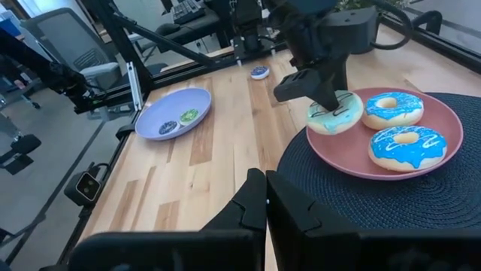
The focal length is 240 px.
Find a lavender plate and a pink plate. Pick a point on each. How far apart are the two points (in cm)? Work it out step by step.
Lavender plate: at (188, 98), depth ≈ 63.5 cm
Pink plate: at (341, 149), depth ≈ 35.9 cm
Offset in the image plane ≈ 30.9 cm
Depth offset = 63.5 - 35.9 = 27.6 cm
Straight-line distance = sqrt(offset in the image plane^2 + depth offset^2) = sqrt(30.9^2 + 27.6^2) = 41.4 cm
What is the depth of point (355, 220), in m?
0.283
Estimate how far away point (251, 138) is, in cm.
45.9
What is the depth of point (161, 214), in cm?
38.2
